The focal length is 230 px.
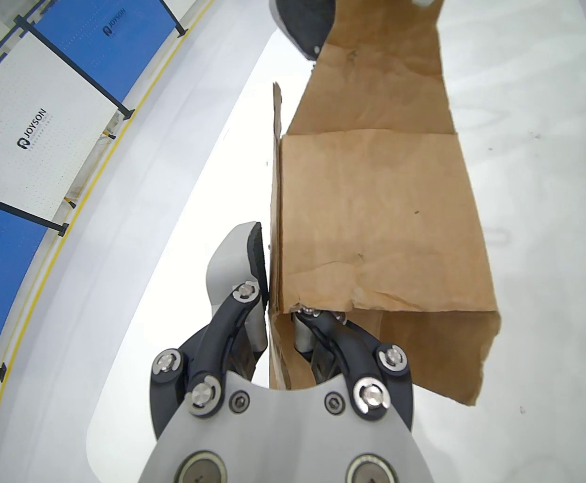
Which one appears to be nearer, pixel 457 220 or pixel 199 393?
pixel 199 393

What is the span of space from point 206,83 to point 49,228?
2028 millimetres

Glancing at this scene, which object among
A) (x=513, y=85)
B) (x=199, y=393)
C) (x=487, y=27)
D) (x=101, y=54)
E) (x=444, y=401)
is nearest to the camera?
(x=199, y=393)

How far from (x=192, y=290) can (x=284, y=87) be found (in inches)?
16.64

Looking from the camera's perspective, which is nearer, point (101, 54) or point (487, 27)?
point (487, 27)

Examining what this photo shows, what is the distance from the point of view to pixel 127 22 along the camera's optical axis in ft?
7.337

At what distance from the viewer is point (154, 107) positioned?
7.393ft

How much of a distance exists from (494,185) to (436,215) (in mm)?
223

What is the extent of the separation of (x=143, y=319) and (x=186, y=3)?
425.7 centimetres

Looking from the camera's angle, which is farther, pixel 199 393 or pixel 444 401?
pixel 444 401

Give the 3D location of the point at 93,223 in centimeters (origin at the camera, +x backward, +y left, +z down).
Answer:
(-186.3, 176.8, -16.5)

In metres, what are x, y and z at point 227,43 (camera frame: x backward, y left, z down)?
(-2.185, 0.664, -2.006)

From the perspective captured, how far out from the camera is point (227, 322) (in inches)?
3.16

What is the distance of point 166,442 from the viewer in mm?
48

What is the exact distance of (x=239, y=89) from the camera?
69.68 inches

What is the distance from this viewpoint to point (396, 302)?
0.090 metres

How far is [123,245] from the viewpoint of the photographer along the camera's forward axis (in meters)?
1.588

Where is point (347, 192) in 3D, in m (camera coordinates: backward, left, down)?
(-0.109, -0.026, -0.024)

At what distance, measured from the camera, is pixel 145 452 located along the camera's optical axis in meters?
0.270

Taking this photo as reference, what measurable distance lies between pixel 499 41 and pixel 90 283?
231.4 cm

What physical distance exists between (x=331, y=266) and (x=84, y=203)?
2.906 meters

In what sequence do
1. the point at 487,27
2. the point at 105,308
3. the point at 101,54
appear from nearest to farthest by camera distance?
the point at 487,27
the point at 105,308
the point at 101,54

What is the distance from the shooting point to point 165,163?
1776 millimetres
